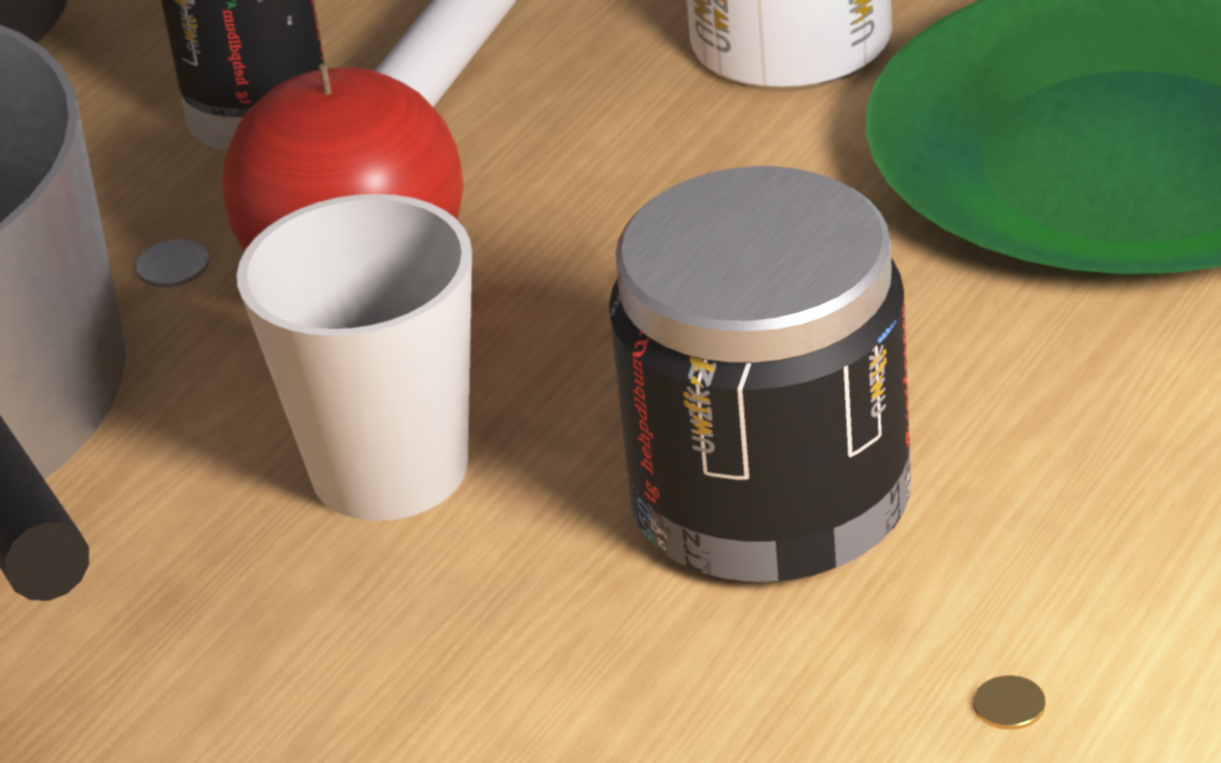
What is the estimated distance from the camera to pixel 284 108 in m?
1.01

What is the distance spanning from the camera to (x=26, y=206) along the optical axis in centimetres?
94.0

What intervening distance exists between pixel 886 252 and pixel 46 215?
0.26 m

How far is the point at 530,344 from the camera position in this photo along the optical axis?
1.02 meters

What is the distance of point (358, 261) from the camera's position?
963mm

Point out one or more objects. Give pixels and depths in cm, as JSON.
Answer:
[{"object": "cup", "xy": [377, 379], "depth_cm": 91.4}]

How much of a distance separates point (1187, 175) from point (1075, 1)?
0.10 m

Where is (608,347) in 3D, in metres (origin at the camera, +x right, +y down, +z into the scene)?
(-0.001, -0.011, 1.016)

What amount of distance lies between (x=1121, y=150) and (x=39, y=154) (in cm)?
36.7

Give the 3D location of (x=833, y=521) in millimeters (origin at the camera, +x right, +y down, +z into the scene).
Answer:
(64, 40, 903)

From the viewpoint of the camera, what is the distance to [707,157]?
109.6 cm

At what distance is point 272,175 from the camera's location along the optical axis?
100.3cm

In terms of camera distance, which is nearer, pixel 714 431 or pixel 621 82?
pixel 714 431

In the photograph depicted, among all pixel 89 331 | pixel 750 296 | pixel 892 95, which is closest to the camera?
pixel 750 296

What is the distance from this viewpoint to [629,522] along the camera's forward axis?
94.8 centimetres

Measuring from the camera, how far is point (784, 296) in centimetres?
86.7

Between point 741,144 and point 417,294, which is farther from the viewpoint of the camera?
point 741,144

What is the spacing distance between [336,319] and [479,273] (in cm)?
9.5
